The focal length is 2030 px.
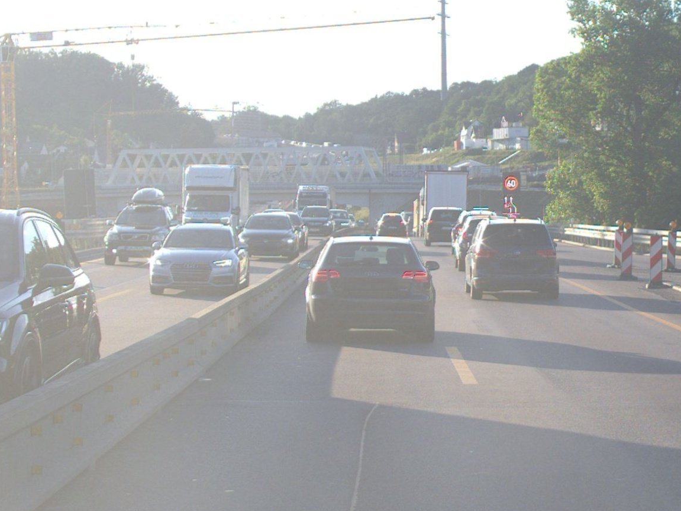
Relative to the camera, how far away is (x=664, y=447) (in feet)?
48.2

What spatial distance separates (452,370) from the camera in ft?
72.3

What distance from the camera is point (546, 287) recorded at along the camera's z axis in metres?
39.7

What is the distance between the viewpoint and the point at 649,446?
48.2 ft

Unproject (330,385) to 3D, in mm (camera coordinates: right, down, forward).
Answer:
(-101, 1278, 20155)

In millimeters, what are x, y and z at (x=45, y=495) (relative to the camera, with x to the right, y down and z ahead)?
(-1580, 1281, 10925)

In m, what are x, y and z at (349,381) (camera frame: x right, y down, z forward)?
(0.09, 1.27, 20.70)

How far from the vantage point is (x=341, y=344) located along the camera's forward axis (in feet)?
86.4

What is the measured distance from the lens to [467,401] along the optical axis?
1843 centimetres

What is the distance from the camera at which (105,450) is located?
42.6 ft

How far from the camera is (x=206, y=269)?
137ft

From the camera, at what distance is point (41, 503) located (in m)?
10.8
